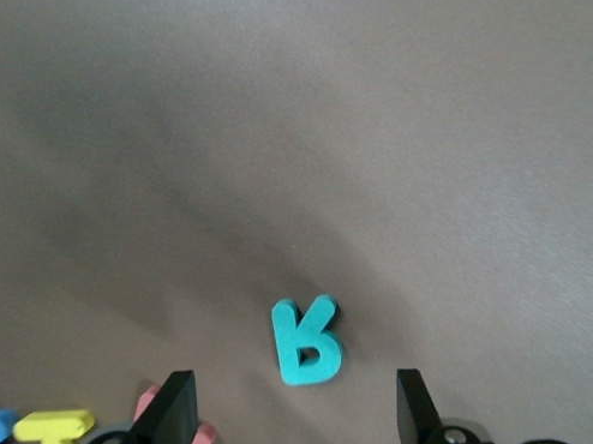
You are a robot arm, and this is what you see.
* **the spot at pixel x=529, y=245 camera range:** 18 cm
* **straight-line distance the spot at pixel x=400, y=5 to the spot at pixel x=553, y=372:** 16 cm
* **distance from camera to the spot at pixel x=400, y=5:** 18 cm
